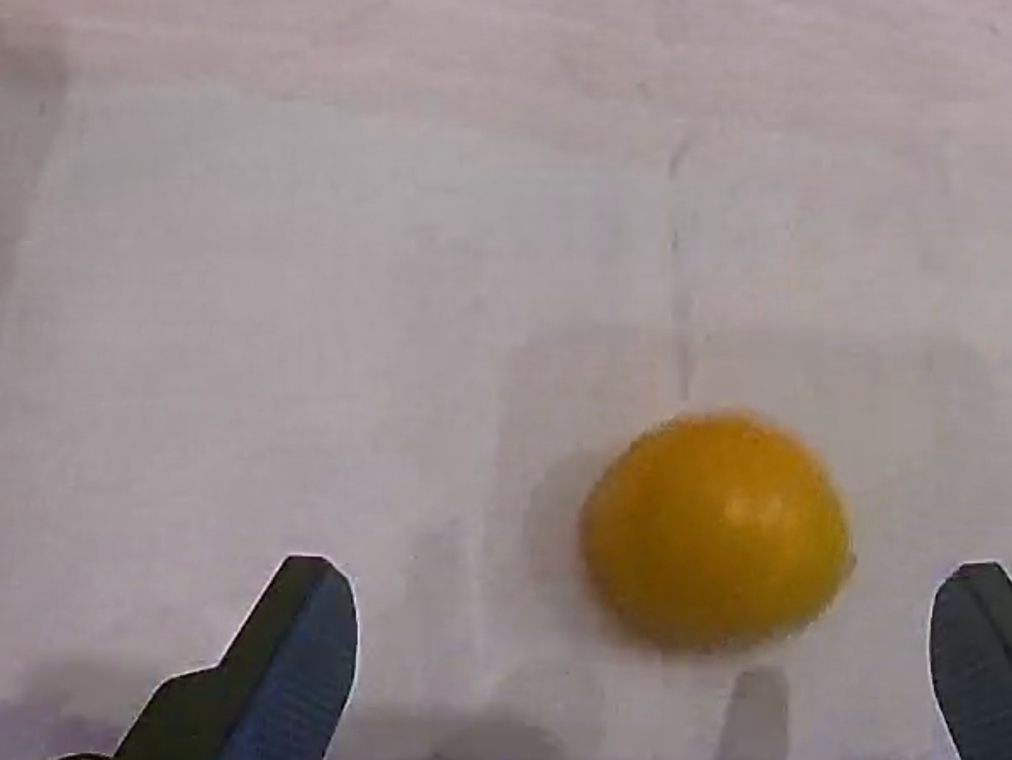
> Is the lone orange located at (716, 531) under 0.02 m wide?
Options: No | Yes
No
> If the robot picked up the worktop located at (463, 168), which way would it have to carry it in the image to reach the lone orange located at (716, 531), down or up?
Options: down | up
down
> in the image, relative to the worktop located at (463, 168), is the lone orange located at (716, 531) left or right?
Options: right | left
right
